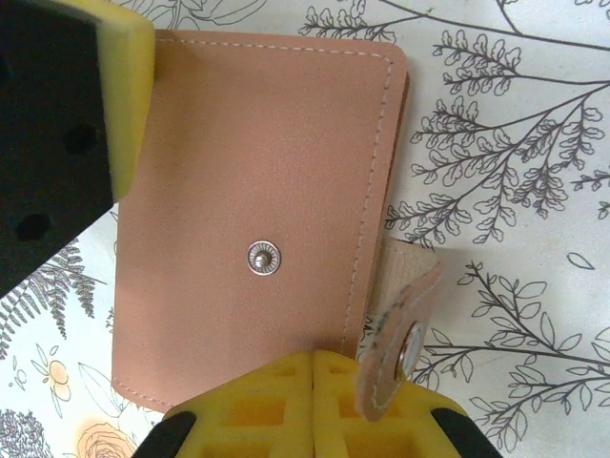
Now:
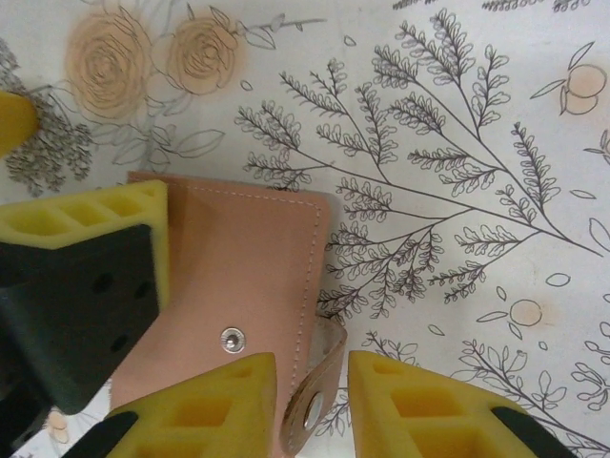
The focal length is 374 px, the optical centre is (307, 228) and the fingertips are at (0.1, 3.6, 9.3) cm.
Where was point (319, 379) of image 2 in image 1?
[417, 302]
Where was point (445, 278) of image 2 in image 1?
[603, 178]
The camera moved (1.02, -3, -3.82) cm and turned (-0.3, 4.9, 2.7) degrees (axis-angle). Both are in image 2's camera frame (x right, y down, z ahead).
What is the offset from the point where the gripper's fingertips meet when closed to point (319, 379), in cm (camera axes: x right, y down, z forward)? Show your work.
In image 1: (417, 302)
Lens distortion: small
Without the rotation = (417, 302) rotated by (0.3, -4.9, -2.7) degrees = (386, 294)
Disparity in y = 294 - 379 = -85 px
Pixels from centre = 294 - 228 = 66 px
Depth = (focal length · move down - pixels from centre · move ahead) / disparity = (374 · (-3) - 66 · (-3.82)) / (-85) = (-1122 - (-252.12)) / (-85) = -869.88 / (-85) = 10.2 cm
Right of the camera = (x - centre x) · depth / focal length = (319 - 307) · 10.2 / 374 = 0.3 cm
Down from the camera = (y - centre y) · depth / focal length = (379 - 228) · 10.2 / 374 = 4.1 cm
Offset = (right, down, depth) - fingertips = (0.3, 4.1, 10.2) - (0.1, 3.6, 9.3) = (0.2, 0.5, 0.9) cm
Between the fingers? maybe
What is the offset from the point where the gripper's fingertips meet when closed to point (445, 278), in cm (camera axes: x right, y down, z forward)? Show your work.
In image 1: (603, 178)
Lens distortion: small
Without the rotation = (603, 178) rotated by (0.3, -4.9, -2.7) degrees = (552, 167)
Disparity in y = 167 - 278 = -111 px
Pixels from centre = 167 - 228 = -61 px
Depth = (focal length · move down - pixels from centre · move ahead) / disparity = (374 · (-3) - (-61) · (-3.82)) / (-111) = (-1122 - 233.02) / (-111) = -1355.02 / (-111) = 12.2 cm
Right of the camera = (x - centre x) · depth / focal length = (445 - 307) · 12.2 / 374 = 4.5 cm
Down from the camera = (y - centre y) · depth / focal length = (278 - 228) · 12.2 / 374 = 1.6 cm
Offset = (right, down, depth) - fingertips = (4.5, 1.6, 12.2) - (0.1, 3.6, 9.3) = (4.4, -2.0, 2.9) cm
Between the fingers? no
